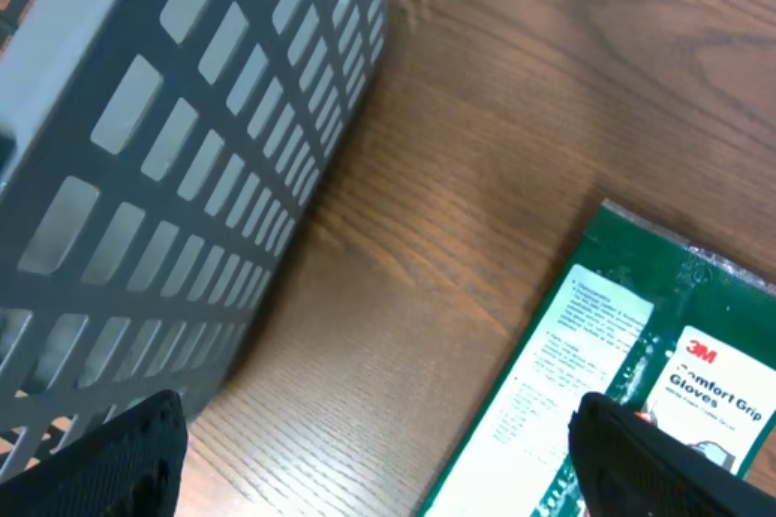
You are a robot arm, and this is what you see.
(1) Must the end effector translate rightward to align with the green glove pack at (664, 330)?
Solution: Yes
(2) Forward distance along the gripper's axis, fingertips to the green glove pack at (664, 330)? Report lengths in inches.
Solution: 6.3 in
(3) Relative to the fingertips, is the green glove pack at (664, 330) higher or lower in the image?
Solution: Higher
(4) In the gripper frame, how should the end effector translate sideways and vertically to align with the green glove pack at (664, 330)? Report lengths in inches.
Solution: Right: 6.7 in; down: 3.7 in
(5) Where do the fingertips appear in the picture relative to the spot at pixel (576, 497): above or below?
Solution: Above
